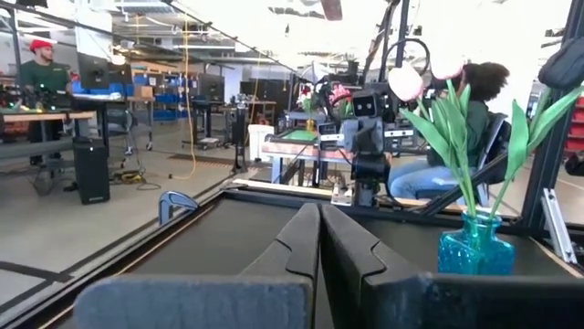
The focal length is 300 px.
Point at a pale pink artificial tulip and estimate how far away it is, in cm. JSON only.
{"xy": [404, 79], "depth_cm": 37.3}
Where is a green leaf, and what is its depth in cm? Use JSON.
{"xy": [520, 129], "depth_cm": 31.0}
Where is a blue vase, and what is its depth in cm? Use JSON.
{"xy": [475, 254], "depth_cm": 36.8}
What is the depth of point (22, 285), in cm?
175.0
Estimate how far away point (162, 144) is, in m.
5.434
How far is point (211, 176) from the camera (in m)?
4.191
